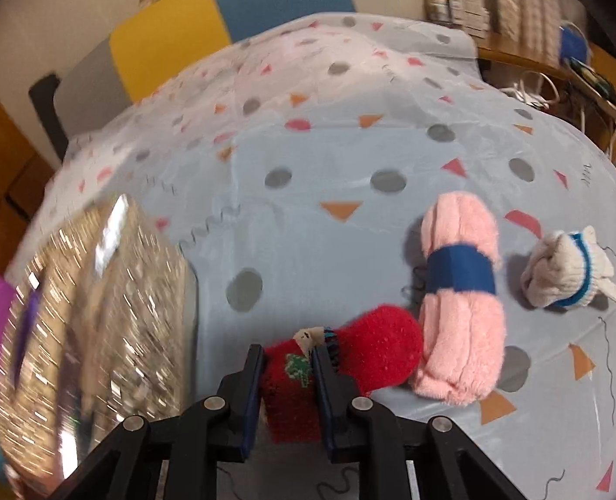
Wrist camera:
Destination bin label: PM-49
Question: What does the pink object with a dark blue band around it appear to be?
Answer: It appears to be a rolled-up piece of fluffy fabric.

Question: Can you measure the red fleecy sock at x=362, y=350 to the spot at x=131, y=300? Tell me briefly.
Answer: I get 11.3 centimeters.

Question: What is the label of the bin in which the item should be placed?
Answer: PM-49

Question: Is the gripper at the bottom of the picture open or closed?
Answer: The gripper is open, with a visible gap between its two fingers.

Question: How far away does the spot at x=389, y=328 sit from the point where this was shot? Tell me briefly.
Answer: Depth: 10.9 centimeters.

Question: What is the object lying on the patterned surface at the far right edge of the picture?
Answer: A bundled white fabric item

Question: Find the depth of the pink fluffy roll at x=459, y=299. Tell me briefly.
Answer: 11.6 centimeters.

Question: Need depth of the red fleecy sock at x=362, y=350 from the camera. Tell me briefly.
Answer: The camera is 10.6 centimeters from the red fleecy sock at x=362, y=350.

